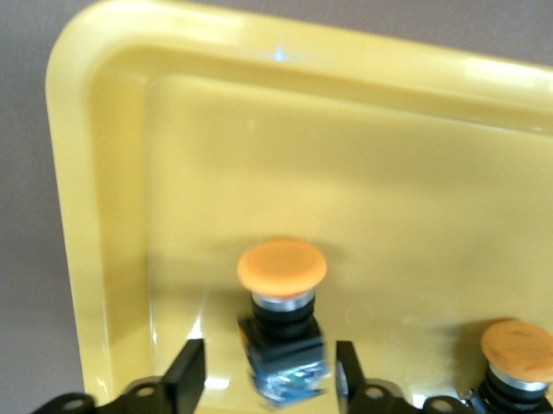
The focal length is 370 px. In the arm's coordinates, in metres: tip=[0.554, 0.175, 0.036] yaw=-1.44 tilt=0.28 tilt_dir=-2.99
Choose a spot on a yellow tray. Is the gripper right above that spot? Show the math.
Yellow tray: pixel (216, 132)
Where the gripper would land: (274, 346)
Error right in the picture ~ -0.023 m
Error up in the picture ~ 0.096 m
Picture right, in the arm's axes = (cos(yaw), sin(yaw)) = (cos(-1.44), sin(-1.44)) = (0.130, -0.991)
Picture up, in the arm's axes = (-sin(yaw), cos(yaw)) = (0.991, 0.130)
Move = error right * picture right + error up * picture up = -0.023 * (0.130, -0.991) + 0.096 * (0.991, 0.130) = (0.092, 0.035) m
Goal = tip + move = (0.554, 0.175) + (0.092, 0.035) = (0.646, 0.210) m
Distance to move = sqrt(0.092**2 + 0.035**2) = 0.098 m
Lined up (within 0.02 m)? 0.098 >= 0.02, so no
